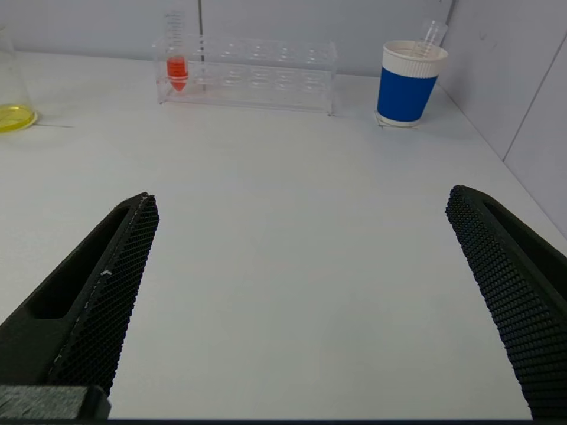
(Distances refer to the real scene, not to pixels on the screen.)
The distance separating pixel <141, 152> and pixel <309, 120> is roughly 0.216 m.
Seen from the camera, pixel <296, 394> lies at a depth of 0.216 m.
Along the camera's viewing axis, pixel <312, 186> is 0.383 m out.
